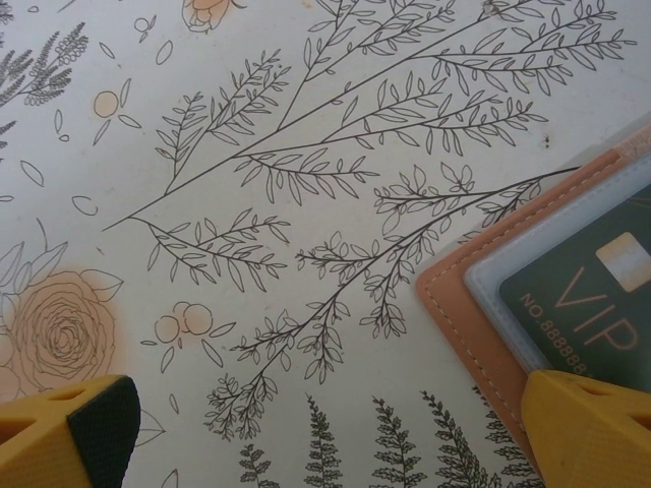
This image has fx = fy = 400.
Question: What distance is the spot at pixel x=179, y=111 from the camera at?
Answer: 12.5 cm

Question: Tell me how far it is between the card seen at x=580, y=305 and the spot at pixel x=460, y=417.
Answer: 4.0 cm

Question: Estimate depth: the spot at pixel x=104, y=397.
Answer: 8.2 cm

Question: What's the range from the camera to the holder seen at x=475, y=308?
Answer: 9.9 cm

